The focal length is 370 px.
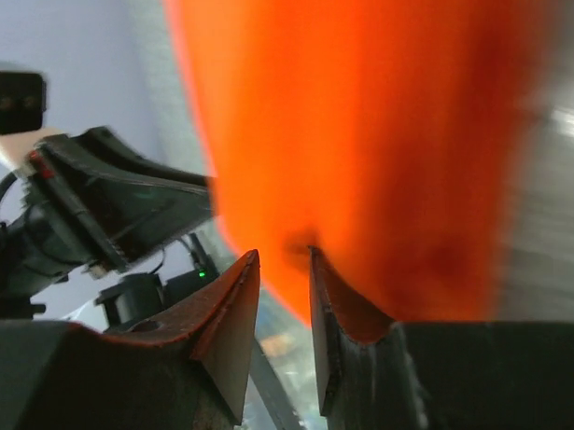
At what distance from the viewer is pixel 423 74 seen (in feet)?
0.286

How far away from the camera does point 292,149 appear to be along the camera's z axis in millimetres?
143

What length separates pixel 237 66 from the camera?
15.8 cm

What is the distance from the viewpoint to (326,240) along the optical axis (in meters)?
0.137

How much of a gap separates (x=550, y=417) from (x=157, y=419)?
0.048 m

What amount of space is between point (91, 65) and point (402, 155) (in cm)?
63.8

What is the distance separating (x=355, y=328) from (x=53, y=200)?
0.797 ft

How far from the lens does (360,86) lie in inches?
4.16

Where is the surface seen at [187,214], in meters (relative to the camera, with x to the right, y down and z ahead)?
(-0.067, -0.001, 0.247)

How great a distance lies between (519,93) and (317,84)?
64mm

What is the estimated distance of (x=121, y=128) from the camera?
2.164ft

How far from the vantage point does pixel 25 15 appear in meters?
0.524

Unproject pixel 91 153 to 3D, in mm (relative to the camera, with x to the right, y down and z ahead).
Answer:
(-135, -43, 255)

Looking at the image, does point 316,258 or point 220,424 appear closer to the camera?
point 220,424

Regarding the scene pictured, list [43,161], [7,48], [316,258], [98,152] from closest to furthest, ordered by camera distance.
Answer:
[316,258] < [43,161] < [98,152] < [7,48]

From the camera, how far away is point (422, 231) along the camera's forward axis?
104mm

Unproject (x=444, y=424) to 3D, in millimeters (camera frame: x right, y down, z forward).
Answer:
(12, 16, 28)

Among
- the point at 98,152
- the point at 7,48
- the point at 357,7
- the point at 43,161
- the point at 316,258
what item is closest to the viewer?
the point at 357,7

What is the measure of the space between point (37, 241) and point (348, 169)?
254mm

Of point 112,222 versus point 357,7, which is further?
point 112,222

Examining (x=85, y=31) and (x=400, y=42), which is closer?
(x=400, y=42)

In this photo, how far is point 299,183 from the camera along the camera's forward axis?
0.145 m

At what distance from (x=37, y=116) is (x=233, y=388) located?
0.879ft
